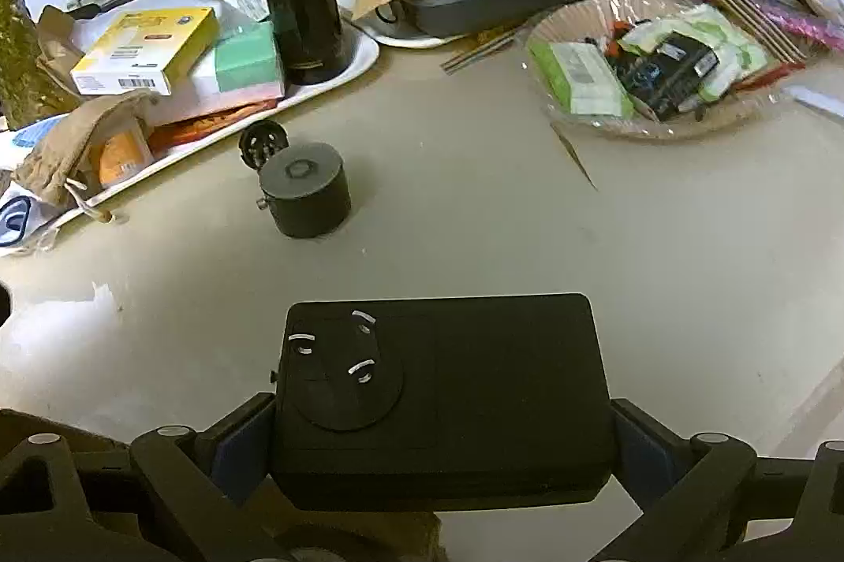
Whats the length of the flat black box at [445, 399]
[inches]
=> 3.0 inches.
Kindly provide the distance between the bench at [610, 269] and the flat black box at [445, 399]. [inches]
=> 10.1 inches.
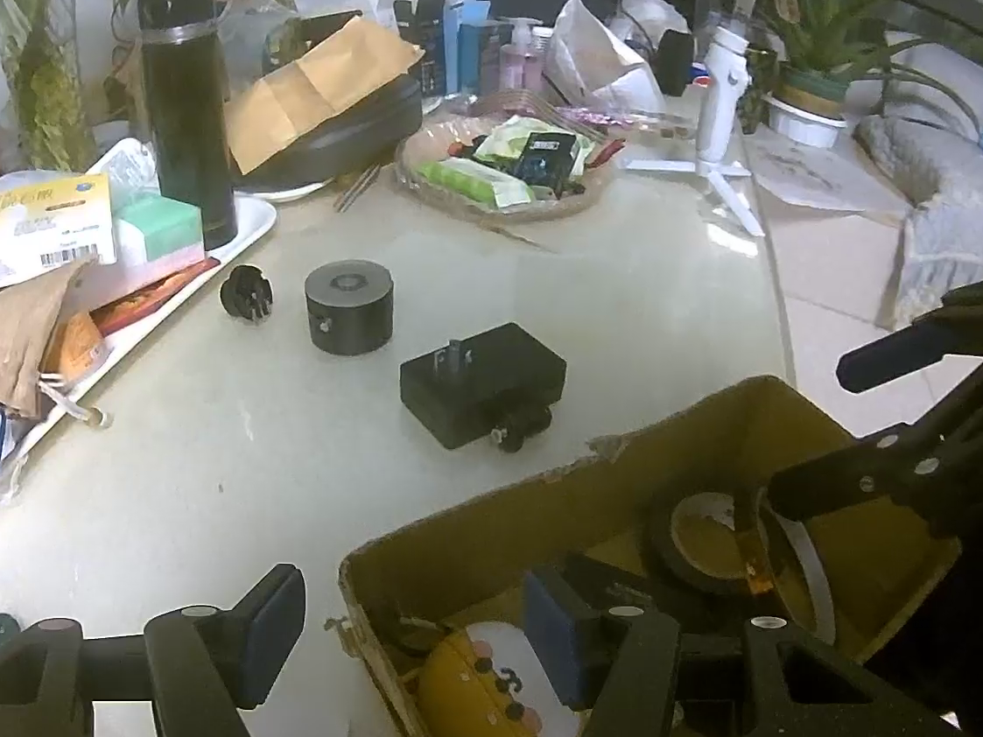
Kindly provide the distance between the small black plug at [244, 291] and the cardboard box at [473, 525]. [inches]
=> 10.8 inches.
